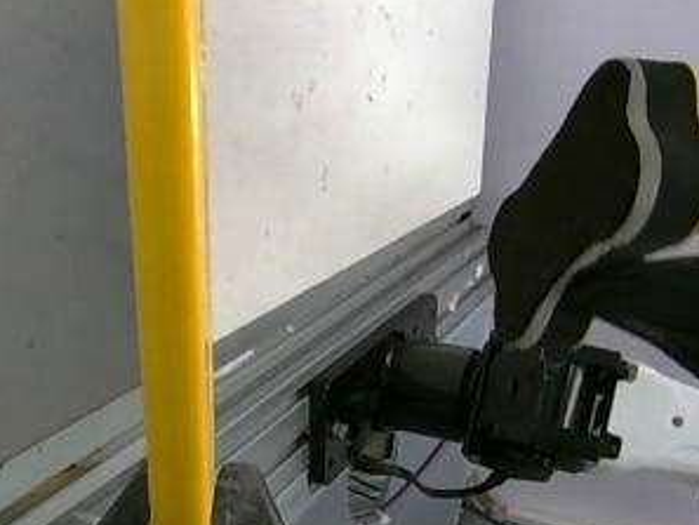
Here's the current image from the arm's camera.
camera depth of the spot at pixel (420, 187) = 670 millimetres.
sensor-to-spot at pixel (556, 507) distance = 896 millimetres.
the spot at pixel (231, 57) to the spot at pixel (83, 450) dist = 181 millimetres.
lens-to-spot at pixel (83, 450) distance = 345 millimetres.
further back: the spot at pixel (172, 196) or the spot at pixel (276, 69) = The spot at pixel (276, 69).
